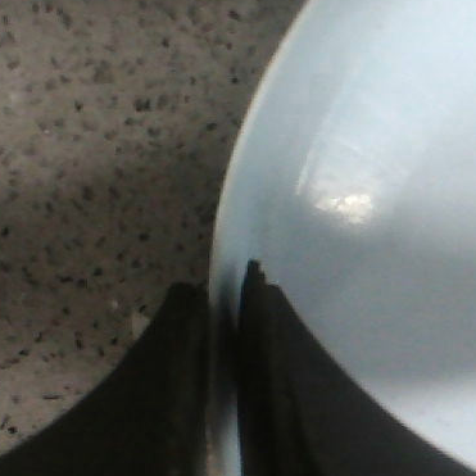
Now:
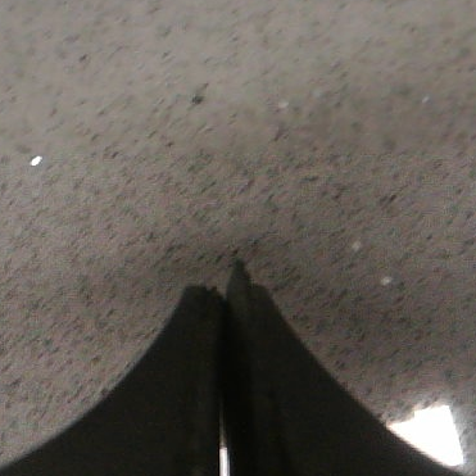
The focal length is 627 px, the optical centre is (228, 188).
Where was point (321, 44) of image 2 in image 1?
out of view
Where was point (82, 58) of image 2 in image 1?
out of view
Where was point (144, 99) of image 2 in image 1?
out of view
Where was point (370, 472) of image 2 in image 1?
on the gripper
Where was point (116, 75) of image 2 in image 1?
out of view
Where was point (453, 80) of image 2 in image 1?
out of view
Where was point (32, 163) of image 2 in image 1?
out of view
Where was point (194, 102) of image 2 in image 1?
out of view
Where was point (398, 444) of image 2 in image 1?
on the gripper
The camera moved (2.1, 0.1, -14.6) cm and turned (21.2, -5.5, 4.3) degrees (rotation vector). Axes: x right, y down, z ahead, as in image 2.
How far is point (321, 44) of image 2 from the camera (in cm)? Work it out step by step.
Same point in image 1: out of view, so can't triangulate
Depth by eye ≈ 27.9 cm
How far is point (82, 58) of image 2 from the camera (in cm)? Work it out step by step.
Same point in image 1: out of view, so can't triangulate
Depth by eye ≈ 29.1 cm
